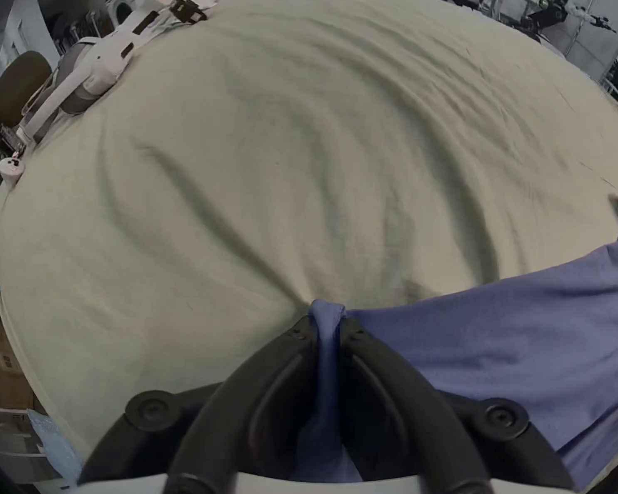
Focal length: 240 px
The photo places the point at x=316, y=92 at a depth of 16.1 cm.
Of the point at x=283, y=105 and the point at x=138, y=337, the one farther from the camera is the point at x=283, y=105.
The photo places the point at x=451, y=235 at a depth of 11.3 cm.
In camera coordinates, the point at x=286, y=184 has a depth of 12.8 cm.
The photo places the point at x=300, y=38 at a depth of 21.1 cm.
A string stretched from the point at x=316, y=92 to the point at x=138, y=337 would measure 20.6 cm.
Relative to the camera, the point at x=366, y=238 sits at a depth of 11.5 cm.
